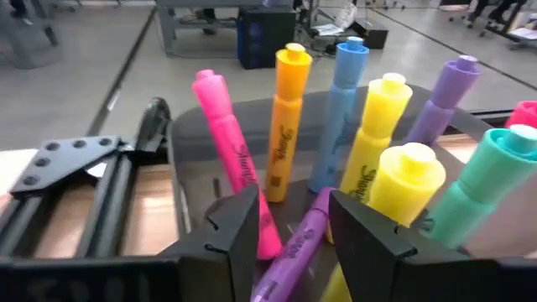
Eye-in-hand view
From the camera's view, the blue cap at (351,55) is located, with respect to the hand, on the right.
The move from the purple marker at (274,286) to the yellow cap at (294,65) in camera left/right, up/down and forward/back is 0.010 meters to the right, 0.117 meters up and 0.000 meters forward.
